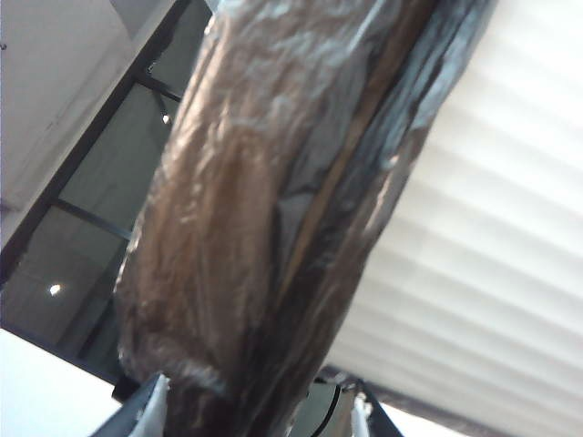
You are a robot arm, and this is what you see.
distance from camera to the surface at (15, 308) (feet)?

9.3

Determine whether the surface at (98, 45) is located at a distance greater than 4 ft from the camera. Reply YES or NO.

YES.

Which is the closer of the two, the surface at (53, 88) or the surface at (67, 312)?

surface at (53, 88)

depth from camera for the surface at (27, 97)
Give it in feet.

7.6

Give me the depth of the surface at (113, 118). Give it in feet.

10.1

